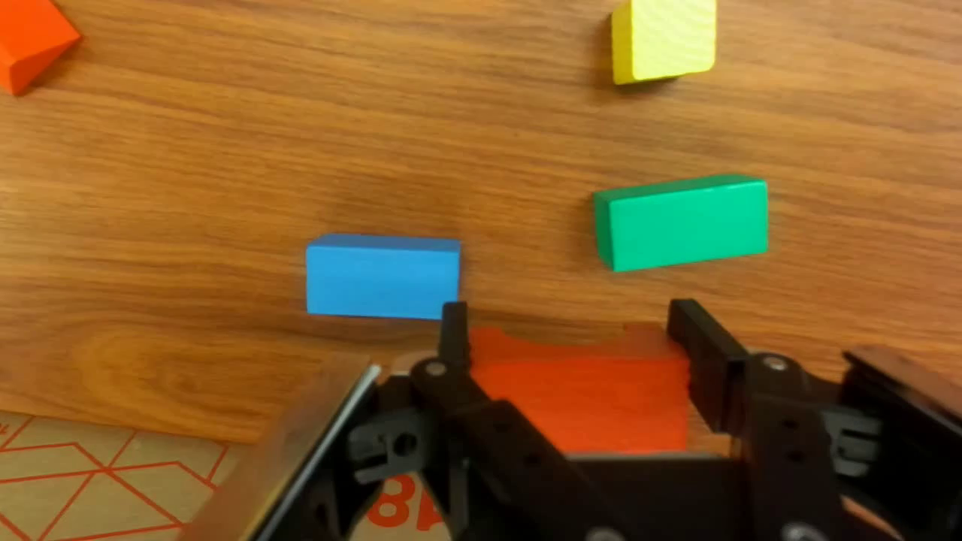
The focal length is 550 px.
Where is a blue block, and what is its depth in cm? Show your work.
Pixel: (383, 278)
Opposite edges: (306, 274), (459, 280)
Size in pixels = √((459 - 306)² + (280 - 274)²) = 153 px
Real size ≈ 6.0 cm
Distance from the camera = focal length × real size / size in pixels = 550 × 6.0 / 153 = 21.6 cm
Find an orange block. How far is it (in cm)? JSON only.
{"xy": [590, 402], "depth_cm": 15.0}
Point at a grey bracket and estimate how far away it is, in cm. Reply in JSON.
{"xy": [373, 454], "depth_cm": 11.4}
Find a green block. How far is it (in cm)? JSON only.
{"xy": [688, 221], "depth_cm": 21.4}
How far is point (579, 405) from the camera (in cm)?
15.0
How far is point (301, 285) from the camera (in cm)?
25.0
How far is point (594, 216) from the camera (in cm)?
24.1
